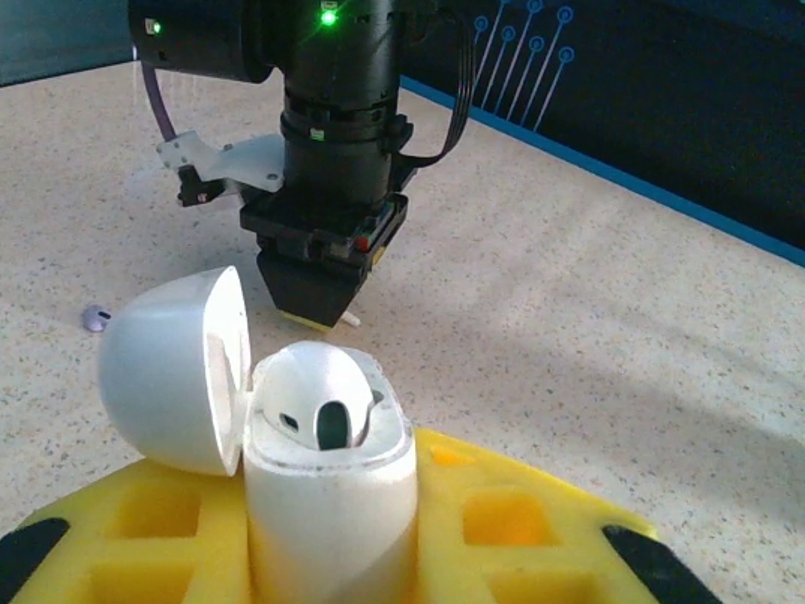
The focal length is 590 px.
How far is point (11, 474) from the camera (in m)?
0.263
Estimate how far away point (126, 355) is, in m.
0.064
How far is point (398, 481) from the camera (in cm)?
6.1
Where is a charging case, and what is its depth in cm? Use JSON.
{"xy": [314, 423], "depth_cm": 6.3}
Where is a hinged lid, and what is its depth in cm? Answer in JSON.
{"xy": [177, 352], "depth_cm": 6.1}
